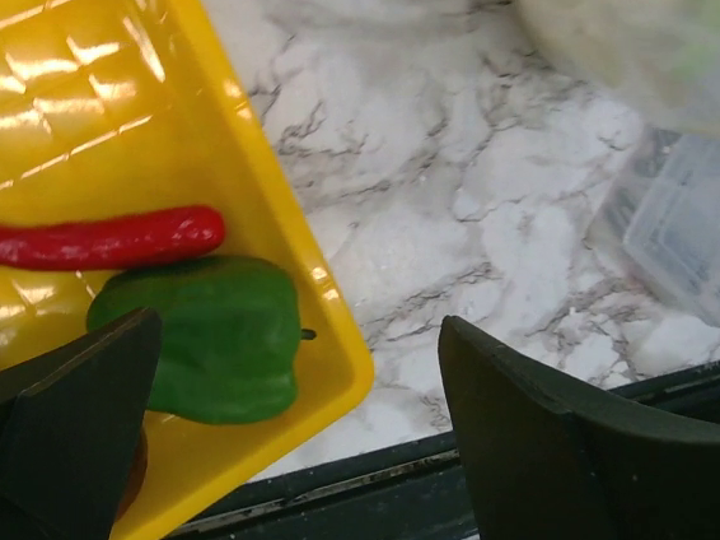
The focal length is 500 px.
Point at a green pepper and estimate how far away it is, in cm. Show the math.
Pixel: (227, 308)
Edge pixels: (184, 262), (211, 423)
Size in the image = √((211 - 184)² + (423 - 262)²) = 163 px
True size ≈ 6.9 cm
Distance = focal length × true size / size in the image = 500 × 6.9 / 163 = 21.2 cm
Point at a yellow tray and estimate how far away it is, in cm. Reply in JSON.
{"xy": [74, 92], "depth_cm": 22.1}
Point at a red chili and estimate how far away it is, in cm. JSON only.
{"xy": [167, 236], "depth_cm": 22.0}
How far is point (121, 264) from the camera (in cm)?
21.8
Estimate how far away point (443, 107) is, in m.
0.29
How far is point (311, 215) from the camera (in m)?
0.28
